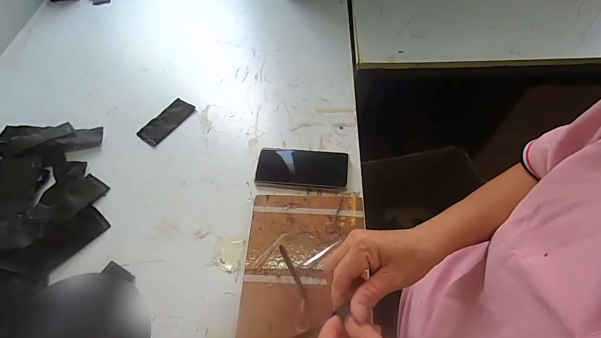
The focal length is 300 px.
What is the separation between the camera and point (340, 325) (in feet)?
0.90

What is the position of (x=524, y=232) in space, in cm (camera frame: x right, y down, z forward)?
(19.0, 5.4, 25.9)

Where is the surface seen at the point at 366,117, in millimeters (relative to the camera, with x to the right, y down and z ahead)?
(248, -193, 1142)

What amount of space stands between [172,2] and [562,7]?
3.323ft

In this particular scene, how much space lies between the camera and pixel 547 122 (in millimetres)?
918

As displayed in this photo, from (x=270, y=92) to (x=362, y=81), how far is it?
45.3 centimetres

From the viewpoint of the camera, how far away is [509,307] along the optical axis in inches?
10.00

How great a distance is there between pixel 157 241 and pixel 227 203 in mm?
124

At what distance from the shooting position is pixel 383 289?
0.28 metres

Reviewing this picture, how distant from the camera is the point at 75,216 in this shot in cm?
50.2

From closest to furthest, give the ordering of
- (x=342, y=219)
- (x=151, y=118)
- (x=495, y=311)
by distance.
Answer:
(x=495, y=311), (x=342, y=219), (x=151, y=118)

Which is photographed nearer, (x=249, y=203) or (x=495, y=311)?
(x=495, y=311)

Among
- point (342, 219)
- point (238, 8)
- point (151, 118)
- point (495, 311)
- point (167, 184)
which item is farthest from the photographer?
point (238, 8)

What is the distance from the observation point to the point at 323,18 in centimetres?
78.2

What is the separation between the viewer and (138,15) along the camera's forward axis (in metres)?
0.84

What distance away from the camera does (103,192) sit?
542 millimetres

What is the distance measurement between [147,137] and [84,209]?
0.561ft

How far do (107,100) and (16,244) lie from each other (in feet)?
1.08

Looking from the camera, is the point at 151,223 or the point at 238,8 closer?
the point at 151,223

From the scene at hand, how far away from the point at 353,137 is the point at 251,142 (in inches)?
7.76

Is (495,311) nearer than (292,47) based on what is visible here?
Yes

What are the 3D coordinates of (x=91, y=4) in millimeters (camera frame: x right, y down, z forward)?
(-599, -470, 871)

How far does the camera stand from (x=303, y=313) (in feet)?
1.37
